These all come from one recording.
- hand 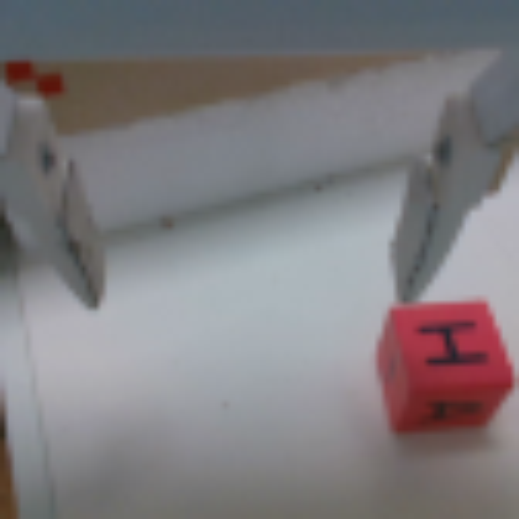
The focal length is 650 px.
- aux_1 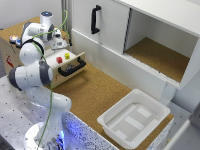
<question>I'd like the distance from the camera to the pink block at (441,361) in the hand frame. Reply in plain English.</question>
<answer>Maybe 8.5 inches.</answer>
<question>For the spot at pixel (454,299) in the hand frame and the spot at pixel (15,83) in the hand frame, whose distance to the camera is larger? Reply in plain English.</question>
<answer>The spot at pixel (454,299) in the hand frame is farther.</answer>
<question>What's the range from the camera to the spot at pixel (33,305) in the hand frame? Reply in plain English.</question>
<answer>I'd say 10.5 inches.</answer>
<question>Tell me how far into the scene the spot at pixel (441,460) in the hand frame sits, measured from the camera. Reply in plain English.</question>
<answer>About 9.1 inches from the camera.</answer>
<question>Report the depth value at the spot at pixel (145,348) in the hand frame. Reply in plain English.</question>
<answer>Around 10.0 inches.</answer>
